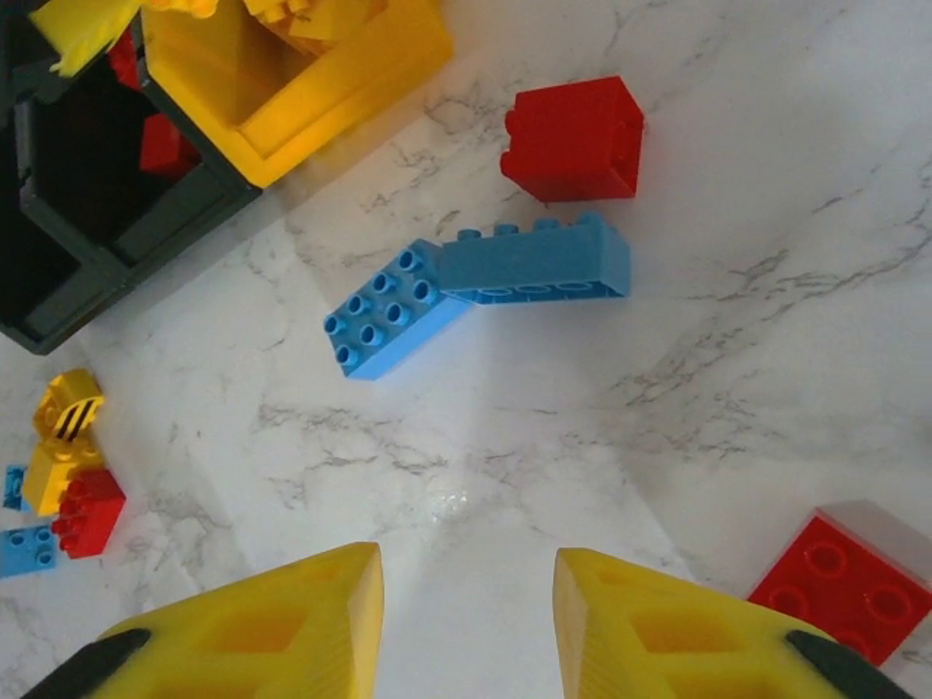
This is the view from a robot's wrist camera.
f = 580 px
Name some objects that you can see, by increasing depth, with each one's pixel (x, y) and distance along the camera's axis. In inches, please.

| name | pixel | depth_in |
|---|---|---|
| red toy brick | [830, 578] | 6.0 |
| blue toy brick | [587, 258] | 7.3 |
| red toy brick | [575, 141] | 7.6 |
| blue toy brick | [402, 307] | 9.3 |
| yellow plastic bin | [267, 105] | 10.2 |
| black plastic bin | [80, 226] | 12.5 |
| red toy brick | [165, 153] | 12.7 |
| red toy brick | [91, 507] | 14.2 |
| yellow toy brick | [54, 463] | 14.5 |
| yellow toy brick | [72, 401] | 15.2 |

